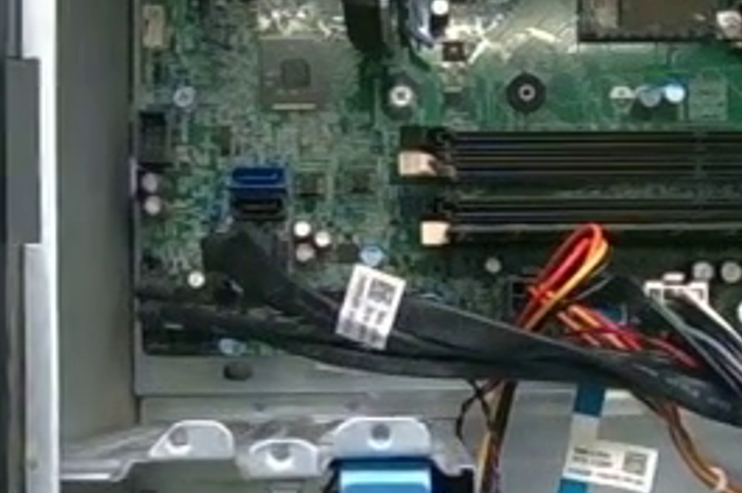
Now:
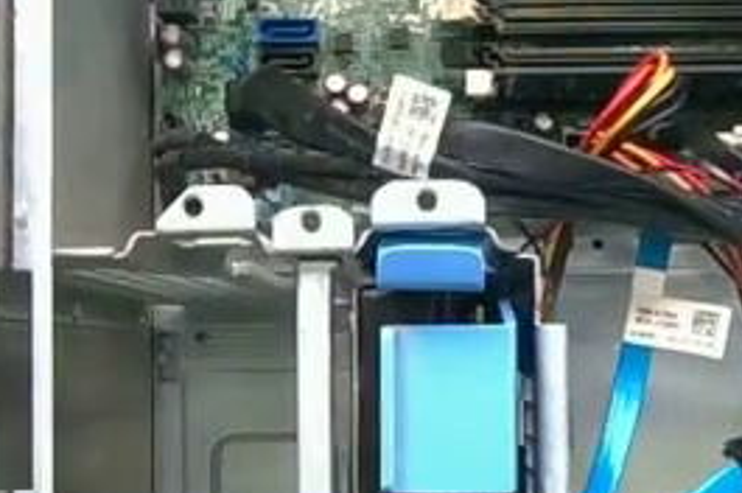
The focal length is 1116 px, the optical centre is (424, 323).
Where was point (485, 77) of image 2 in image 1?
[439, 228]
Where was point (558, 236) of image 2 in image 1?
[502, 392]
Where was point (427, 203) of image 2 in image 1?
[380, 435]
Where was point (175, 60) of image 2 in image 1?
[153, 206]
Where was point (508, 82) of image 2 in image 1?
[459, 235]
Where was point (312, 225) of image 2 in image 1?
[282, 455]
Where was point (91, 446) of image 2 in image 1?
out of view
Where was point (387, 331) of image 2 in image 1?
out of view
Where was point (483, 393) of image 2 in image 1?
out of view
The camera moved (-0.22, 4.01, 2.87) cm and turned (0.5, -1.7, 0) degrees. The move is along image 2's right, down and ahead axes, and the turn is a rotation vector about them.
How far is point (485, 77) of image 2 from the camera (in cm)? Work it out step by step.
Same point in image 1: (439, 228)
Lens distortion: small
Without the rotation = (439, 228) rotated by (-0.5, 1.7, 0) degrees = (472, 238)
Disparity in y = 238 - 77 = 161 px
Pixels from centre = 238 - 323 = -85 px
Depth = (focal length * move down - pixels from centre * move ahead) / disparity = (1116 * 4.01 - (-85) * 2.87) / 161 = (4475.16 - (-243.95)) / 161 = 4719.11 / 161 = 29.3 cm
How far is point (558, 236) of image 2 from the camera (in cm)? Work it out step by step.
Same point in image 1: (502, 392)
Lens distortion: small
Without the rotation = (502, 392) rotated by (-0.5, 1.7, 0) degrees = (535, 402)
Disparity in y = 402 - 236 = 166 px
Pixels from centre = 402 - 323 = 79 px
Depth = (focal length * move down - pixels from centre * move ahead) / disparity = (1116 * 4.01 - 79 * 2.87) / 166 = (4475.16 - 226.73) / 166 = 4248.43 / 166 = 25.6 cm
